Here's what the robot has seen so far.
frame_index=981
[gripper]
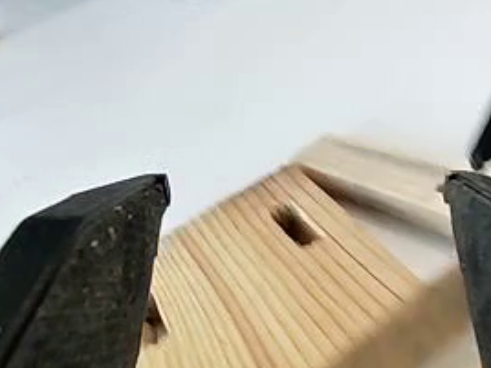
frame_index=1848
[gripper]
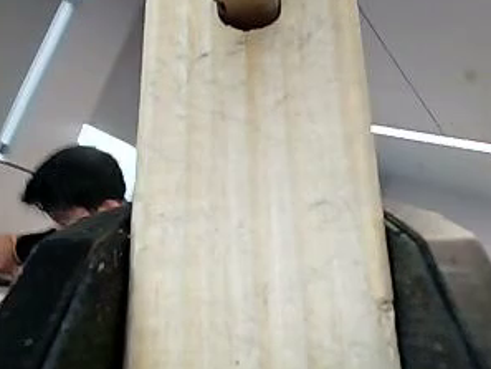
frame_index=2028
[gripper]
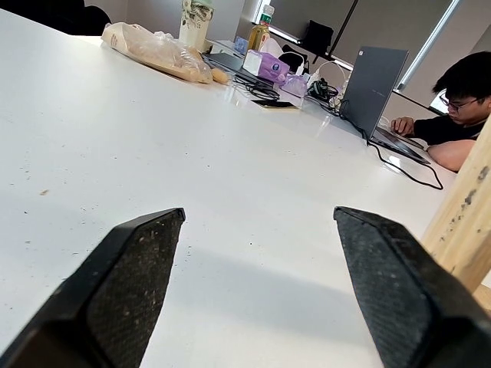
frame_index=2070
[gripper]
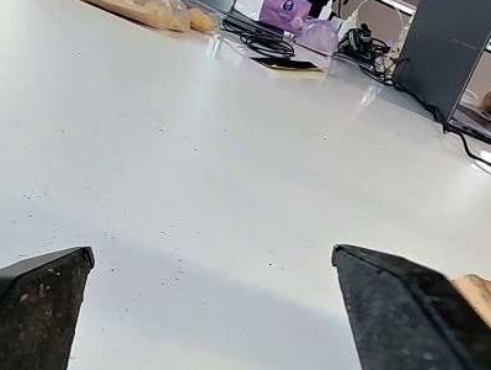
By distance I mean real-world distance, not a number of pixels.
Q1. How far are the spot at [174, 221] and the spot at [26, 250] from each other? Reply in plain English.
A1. Straight-line distance, the spot at [174, 221] to the spot at [26, 250]: 6.6 centimeters.

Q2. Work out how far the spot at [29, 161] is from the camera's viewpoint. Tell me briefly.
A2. The scene depth at the spot at [29, 161] is 16.6 centimeters.

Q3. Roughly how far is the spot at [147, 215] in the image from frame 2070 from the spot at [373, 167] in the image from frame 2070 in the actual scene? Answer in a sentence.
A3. The estimated distance from the spot at [373, 167] in the image from frame 2070 to the spot at [147, 215] in the image from frame 2070 is 25.5 centimeters.

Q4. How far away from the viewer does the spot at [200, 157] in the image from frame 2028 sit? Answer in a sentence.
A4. The range from the camera to the spot at [200, 157] in the image from frame 2028 is 24.6 centimeters.

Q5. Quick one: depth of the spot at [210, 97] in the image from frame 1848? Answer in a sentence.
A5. Looking through the camera, the spot at [210, 97] in the image from frame 1848 is about 8.6 centimeters away.

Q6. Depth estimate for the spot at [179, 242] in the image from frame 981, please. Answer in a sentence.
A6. The range from the camera to the spot at [179, 242] in the image from frame 981 is 31.4 centimeters.

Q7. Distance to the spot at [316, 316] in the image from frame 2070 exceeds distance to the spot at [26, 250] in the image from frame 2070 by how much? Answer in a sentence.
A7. Relative to the spot at [26, 250] in the image from frame 2070, the spot at [316, 316] in the image from frame 2070 is further back by 3.4 centimeters.

